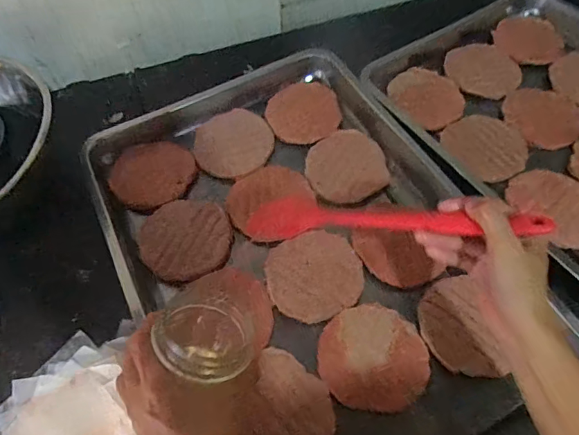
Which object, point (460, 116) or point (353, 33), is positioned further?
point (353, 33)

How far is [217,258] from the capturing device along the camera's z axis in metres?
0.541

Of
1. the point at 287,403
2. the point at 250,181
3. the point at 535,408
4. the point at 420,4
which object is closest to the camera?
the point at 535,408

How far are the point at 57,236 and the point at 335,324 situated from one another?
36.1 cm

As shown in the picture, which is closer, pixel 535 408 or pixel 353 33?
pixel 535 408

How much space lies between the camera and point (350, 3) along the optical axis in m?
0.881

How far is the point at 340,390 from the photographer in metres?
0.448

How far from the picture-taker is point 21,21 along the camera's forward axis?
698mm

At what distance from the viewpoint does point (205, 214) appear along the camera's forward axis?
0.568 metres

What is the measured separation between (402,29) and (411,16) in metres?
0.028

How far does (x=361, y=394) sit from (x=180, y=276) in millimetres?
241

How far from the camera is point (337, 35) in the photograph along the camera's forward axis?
0.913 m

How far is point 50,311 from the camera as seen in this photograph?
1.727ft

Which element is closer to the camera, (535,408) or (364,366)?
(535,408)

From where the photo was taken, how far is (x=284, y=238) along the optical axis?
54.8cm

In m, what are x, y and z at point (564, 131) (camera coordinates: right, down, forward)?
(0.378, -0.118, 0.616)

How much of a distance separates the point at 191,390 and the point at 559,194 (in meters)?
0.501

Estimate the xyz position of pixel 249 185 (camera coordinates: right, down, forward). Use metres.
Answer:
(-0.052, -0.041, 0.588)

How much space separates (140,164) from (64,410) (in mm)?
310

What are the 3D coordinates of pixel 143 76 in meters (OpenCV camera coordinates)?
(-0.247, -0.237, 0.755)

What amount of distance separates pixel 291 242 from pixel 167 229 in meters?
0.154

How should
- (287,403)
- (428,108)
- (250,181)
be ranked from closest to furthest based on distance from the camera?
(287,403) → (250,181) → (428,108)

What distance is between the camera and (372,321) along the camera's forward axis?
488 millimetres
